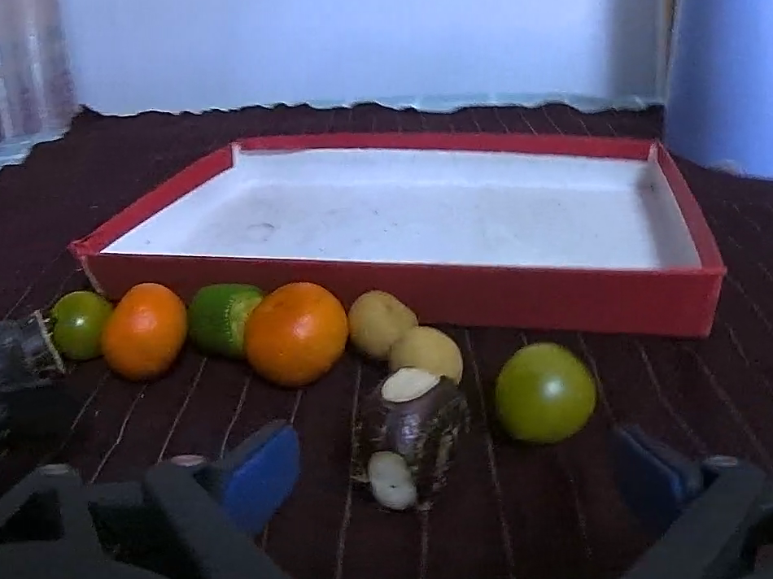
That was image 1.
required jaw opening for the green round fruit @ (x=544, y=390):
3.4 cm
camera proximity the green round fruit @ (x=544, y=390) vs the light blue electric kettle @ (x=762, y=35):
the green round fruit
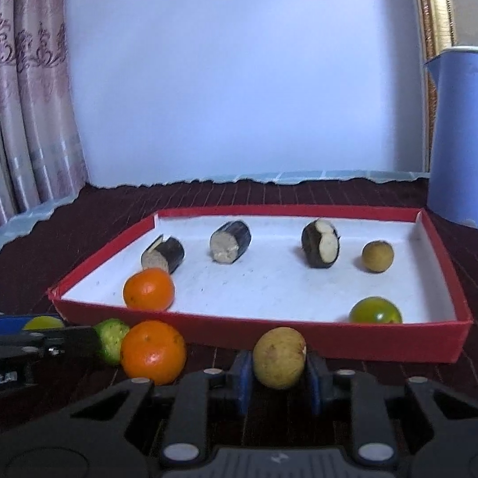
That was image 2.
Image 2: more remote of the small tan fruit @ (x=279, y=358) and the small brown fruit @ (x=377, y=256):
the small brown fruit
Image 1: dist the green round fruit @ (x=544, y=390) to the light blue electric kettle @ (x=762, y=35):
37.8 cm
